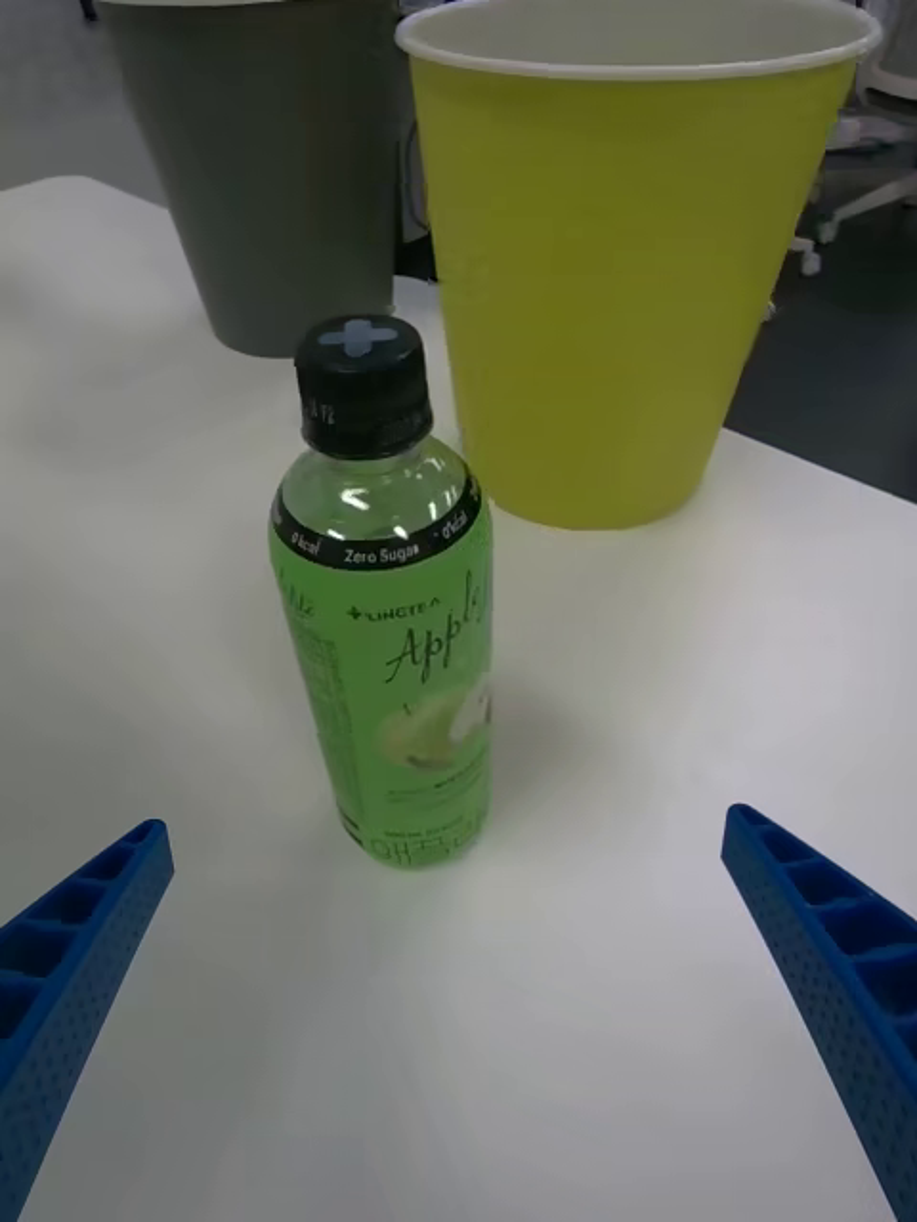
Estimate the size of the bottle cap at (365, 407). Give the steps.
Real span ≈ 3.4 cm
Edge pixels: (356, 315), (370, 458)
Apparent span = √((370 - 356)² + (458 - 315)²) = 144 px
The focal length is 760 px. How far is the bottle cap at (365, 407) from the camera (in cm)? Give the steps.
Distance from the camera = focal length · real span / apparent span = 760 · 3.4 / 144 = 17.9 cm
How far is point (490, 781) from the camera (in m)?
0.30
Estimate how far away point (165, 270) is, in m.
0.73
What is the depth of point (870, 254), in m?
2.50
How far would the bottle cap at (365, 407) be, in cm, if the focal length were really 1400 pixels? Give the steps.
Distance from the camera = focal length · real span / apparent span = 1400 · 3.4 / 144 = 33.1 cm
